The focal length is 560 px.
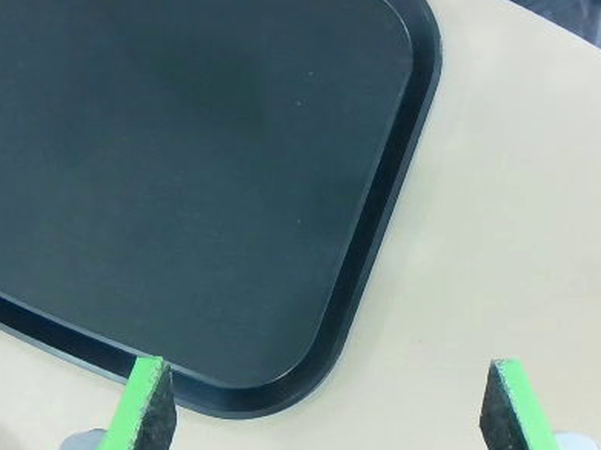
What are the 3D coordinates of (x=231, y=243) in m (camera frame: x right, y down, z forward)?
(-0.038, 0.010, 0.303)

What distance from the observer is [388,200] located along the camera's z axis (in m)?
0.297

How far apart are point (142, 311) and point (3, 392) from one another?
110 mm

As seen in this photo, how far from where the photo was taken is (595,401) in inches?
12.61

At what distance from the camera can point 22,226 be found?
29.6 centimetres

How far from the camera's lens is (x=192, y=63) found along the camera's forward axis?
0.987 feet

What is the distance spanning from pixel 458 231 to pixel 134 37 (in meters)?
0.219

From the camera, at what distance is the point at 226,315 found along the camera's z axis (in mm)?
303

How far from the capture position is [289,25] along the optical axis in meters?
0.304

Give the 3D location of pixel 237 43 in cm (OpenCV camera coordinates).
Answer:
(-3.6, -10.2, 30.2)

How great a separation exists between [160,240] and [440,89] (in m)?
0.182

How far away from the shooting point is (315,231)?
0.305m

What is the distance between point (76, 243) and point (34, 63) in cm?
11.0

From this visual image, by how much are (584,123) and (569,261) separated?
0.089 metres

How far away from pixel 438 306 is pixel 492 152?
0.097 metres

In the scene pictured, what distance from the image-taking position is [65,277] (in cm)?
29.8

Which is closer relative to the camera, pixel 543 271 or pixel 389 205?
pixel 389 205

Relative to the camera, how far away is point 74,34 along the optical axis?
0.297 meters

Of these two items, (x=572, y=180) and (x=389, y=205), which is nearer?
(x=389, y=205)

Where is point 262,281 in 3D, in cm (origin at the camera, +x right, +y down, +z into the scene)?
(-2.1, 3.1, 30.4)
